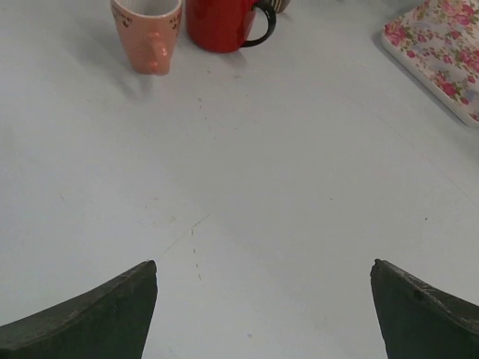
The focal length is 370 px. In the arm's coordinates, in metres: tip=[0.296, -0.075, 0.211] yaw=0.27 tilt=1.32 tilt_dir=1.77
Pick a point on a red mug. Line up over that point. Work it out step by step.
Red mug: pixel (218, 23)
Spot straight below the gripper: (215, 338)
Gap right in the picture ≈ -0.019 m
Gap up in the picture ≈ 0.349 m
Picture right, in the arm's axes = (cos(yaw), sin(yaw)) = (cos(0.27), sin(0.27)) = (0.964, 0.267)
Picture up, in the arm's axes = (-sin(yaw), cos(yaw)) = (-0.267, 0.964)
Move = gap right * picture right + gap up * picture up = -0.019 * (0.964, 0.267) + 0.349 * (-0.267, 0.964) = (-0.111, 0.331) m
Target = tip + move = (0.296, -0.075) + (-0.111, 0.331) = (0.185, 0.256) m
Length of the move = sqrt((-0.111)^2 + 0.331^2) = 0.349 m
Lined up to begin with (within 0.02 m)? 0.349 >= 0.02, so no
